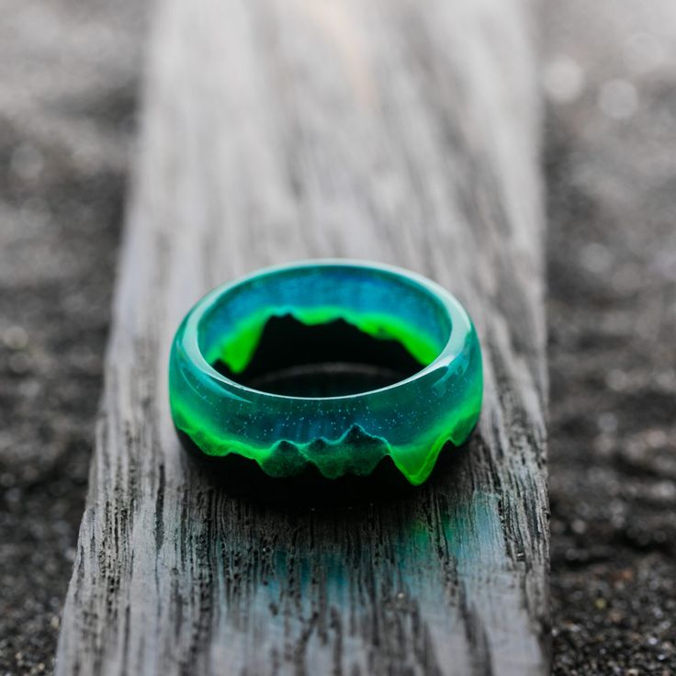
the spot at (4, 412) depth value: 14.0 cm
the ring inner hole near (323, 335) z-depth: 11.5 cm
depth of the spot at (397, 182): 14.1 cm
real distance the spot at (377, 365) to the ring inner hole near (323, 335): 0.5 cm
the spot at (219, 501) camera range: 10.1 cm
